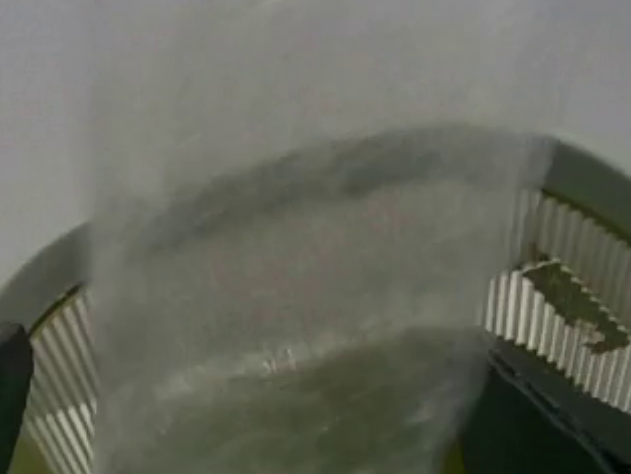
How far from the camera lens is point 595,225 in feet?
0.997

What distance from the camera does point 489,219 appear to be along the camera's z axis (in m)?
0.370

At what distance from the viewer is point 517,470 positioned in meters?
0.113

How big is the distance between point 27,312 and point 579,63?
1.470 feet

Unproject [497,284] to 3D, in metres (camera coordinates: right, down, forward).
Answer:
(0.084, 0.022, 0.372)

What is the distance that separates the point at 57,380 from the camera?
0.297 metres

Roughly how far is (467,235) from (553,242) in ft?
0.168

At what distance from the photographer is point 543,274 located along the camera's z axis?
0.339m

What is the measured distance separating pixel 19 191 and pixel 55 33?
11.9 cm

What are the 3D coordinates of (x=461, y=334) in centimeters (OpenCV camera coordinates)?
(6.5, 4.4, 35.6)

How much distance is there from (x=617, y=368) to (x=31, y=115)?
40.0cm

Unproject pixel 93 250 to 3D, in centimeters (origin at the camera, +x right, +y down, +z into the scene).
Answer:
(-9.3, 0.5, 32.4)

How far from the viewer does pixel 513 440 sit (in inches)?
4.55

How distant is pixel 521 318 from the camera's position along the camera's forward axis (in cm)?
36.2

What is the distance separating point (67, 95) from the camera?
52.8 cm

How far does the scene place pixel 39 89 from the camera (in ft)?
1.702
